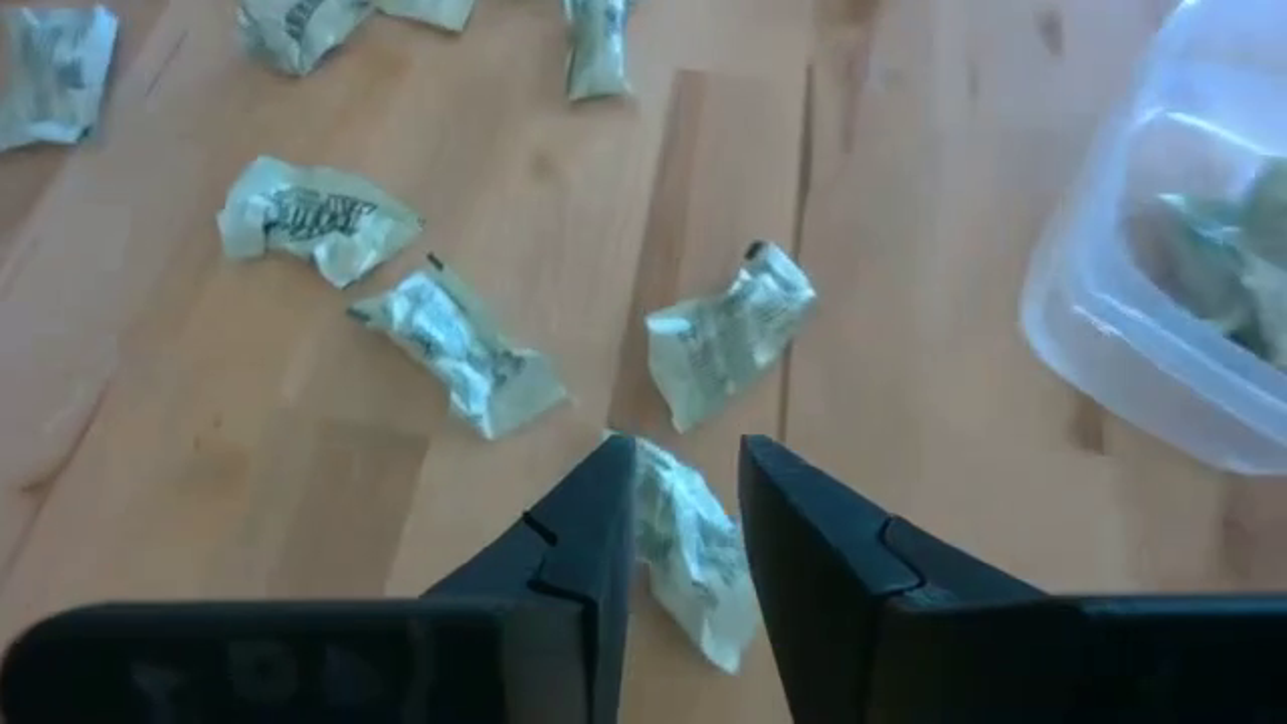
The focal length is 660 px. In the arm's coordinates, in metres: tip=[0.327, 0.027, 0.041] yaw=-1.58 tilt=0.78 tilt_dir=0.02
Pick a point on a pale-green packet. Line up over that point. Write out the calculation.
Pale-green packet: pixel (302, 43)
Going straight down, the gripper lands at: (690, 520)
Offset right in the picture ≈ -0.121 m
Offset up in the picture ≈ 0.150 m
Picture right, in the arm's axes = (cos(yaw), sin(yaw)) = (cos(-1.58), sin(-1.58)) = (-0.009, -1.000)
Picture up, in the arm's axes = (-sin(yaw), cos(yaw)) = (1.000, -0.009)
Move = offset right × picture right + offset up × picture up = -0.121 × (-0.009, -1.000) + 0.150 × (1.000, -0.009) = (0.151, 0.120) m
Goal = tip + move = (0.327, 0.027) + (0.151, 0.120) = (0.478, 0.147) m
Distance to move = √(0.151² + 0.120²) = 0.193 m
Lined up before moving (within 0.02 m)? 0.193 ≥ 0.02, so no
